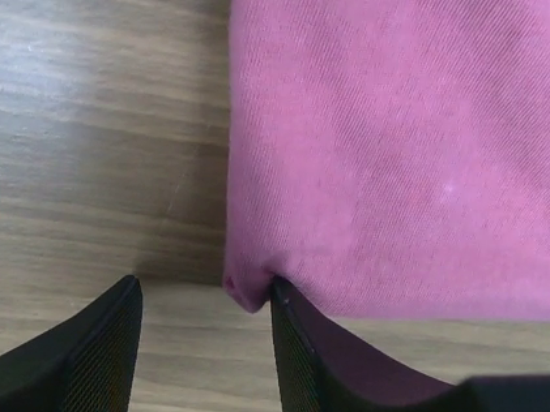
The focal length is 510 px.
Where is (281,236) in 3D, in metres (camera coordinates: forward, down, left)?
(0.140, 0.008, -0.001)

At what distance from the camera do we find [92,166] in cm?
12.8

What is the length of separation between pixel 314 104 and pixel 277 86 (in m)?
0.01

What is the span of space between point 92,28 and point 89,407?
0.265 feet

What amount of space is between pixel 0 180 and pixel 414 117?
0.11 meters

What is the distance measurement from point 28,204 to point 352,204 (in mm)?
87

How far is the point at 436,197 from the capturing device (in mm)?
145

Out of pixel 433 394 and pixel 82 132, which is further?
pixel 82 132

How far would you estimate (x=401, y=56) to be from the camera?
125 mm

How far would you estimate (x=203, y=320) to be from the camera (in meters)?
0.16

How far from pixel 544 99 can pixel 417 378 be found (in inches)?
3.48

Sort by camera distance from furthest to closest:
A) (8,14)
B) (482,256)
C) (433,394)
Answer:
(482,256)
(8,14)
(433,394)

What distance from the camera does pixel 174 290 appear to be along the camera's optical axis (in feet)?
0.49

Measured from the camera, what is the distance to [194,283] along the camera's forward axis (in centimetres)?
15.1

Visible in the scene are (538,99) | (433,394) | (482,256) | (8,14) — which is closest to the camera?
(433,394)

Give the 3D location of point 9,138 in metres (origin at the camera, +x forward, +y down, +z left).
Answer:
(0.121, -0.017, 0.066)

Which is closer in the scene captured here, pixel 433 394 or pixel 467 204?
pixel 433 394

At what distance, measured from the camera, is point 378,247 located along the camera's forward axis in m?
0.15

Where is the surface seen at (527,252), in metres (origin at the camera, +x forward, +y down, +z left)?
(0.158, 0.014, -0.074)

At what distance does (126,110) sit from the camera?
122mm

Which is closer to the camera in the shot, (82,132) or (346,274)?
(82,132)

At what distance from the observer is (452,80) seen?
0.13 meters

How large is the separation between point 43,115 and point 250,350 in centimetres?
9.7
